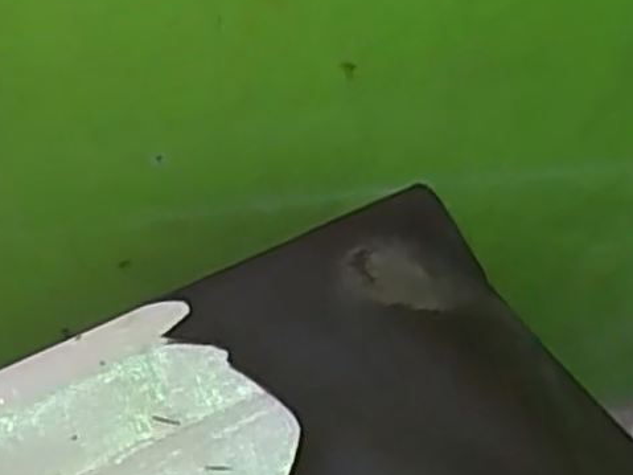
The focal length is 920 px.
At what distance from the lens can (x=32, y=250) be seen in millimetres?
1163

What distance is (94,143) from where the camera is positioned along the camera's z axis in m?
1.066

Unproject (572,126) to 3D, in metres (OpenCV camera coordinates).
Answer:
(0.293, -0.124, 1.116)

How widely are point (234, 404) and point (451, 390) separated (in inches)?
7.76

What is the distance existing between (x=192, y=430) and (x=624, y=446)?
0.400 m

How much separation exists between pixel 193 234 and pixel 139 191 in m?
0.101

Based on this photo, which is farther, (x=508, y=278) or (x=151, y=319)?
(x=508, y=278)

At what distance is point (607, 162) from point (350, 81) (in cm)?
34.8

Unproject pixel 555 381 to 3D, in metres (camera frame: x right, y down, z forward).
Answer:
(0.226, 0.140, 0.891)

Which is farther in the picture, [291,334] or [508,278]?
[508,278]

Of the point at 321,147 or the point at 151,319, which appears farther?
the point at 321,147

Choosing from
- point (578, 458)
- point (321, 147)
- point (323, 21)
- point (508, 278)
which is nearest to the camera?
point (578, 458)

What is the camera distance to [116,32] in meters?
0.974

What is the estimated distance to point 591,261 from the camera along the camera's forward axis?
1.322 metres

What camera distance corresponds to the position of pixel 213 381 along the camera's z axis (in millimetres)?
852

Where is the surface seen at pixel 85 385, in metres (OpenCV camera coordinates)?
(-0.220, 0.140, 0.843)

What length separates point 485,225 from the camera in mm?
1244

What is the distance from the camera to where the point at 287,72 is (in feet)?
3.391

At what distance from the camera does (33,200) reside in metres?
1.109

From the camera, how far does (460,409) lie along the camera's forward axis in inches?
31.89

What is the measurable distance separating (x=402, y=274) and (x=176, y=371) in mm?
245

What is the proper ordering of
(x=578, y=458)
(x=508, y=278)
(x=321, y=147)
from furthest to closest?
(x=508, y=278) > (x=321, y=147) > (x=578, y=458)
